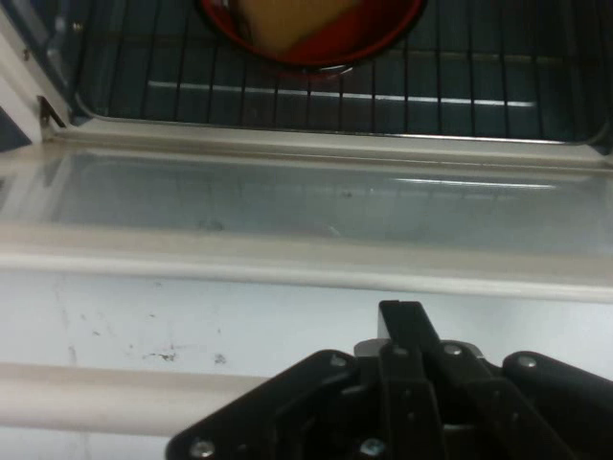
dist the point at (416, 236) to the point at (56, 356) in centimetres? Reply in plain English. Close to 26.3 cm.
How far does the point at (284, 218) lie from the point of view of this shot in centimetres? Reply in plain English. Close to 42.9 cm.
How much distance separates the camera from the point at (416, 236) in centimetres? Reply in plain English. Depth: 42.5 cm.
Determine whether the point at (458, 413) is located at a distance greater than 5 cm from the camera. (yes/no) Yes.
Is the point at (400, 404) nearer to the camera than the point at (392, 208), or the other way round? Reply in plain English. The point at (400, 404) is in front.
Quick check: how far is the point at (99, 80) from the point at (458, 413) in centimetres? Reply in plain English. About 40.0 cm apart.
